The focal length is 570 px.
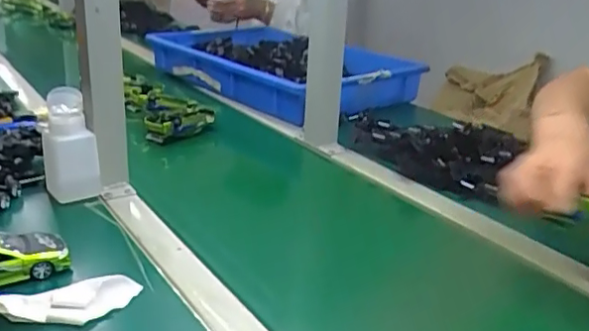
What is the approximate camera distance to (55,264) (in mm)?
539

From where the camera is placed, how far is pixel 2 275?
0.514 meters

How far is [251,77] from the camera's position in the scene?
3.208ft

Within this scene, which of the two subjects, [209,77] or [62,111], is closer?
[62,111]

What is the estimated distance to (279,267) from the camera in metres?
1.110

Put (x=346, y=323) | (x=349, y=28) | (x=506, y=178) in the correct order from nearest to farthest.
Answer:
(x=506, y=178), (x=346, y=323), (x=349, y=28)

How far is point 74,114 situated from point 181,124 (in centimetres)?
24.2

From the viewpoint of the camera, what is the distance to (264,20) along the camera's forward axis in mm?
1490

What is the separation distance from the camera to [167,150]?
89.1 centimetres

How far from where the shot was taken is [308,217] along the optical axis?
42.21 inches

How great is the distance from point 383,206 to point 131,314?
0.493m

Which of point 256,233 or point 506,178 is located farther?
point 256,233

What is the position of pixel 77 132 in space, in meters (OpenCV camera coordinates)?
(-0.251, -0.039, 0.661)

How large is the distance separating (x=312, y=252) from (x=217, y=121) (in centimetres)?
32.7

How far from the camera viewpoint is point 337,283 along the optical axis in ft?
3.621

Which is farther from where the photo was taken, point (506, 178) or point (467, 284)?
point (467, 284)

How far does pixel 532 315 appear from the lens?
0.713 meters

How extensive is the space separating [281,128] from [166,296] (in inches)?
18.43

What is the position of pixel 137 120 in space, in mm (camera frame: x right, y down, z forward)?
(-288, -83, 1043)

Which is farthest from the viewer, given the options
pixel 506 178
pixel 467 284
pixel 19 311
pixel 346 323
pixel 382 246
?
pixel 346 323

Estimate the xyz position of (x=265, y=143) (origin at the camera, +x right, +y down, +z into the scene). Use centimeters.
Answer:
(-5.0, -3.8, 97.2)

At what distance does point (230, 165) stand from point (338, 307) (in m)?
0.352

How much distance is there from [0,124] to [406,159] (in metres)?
0.617
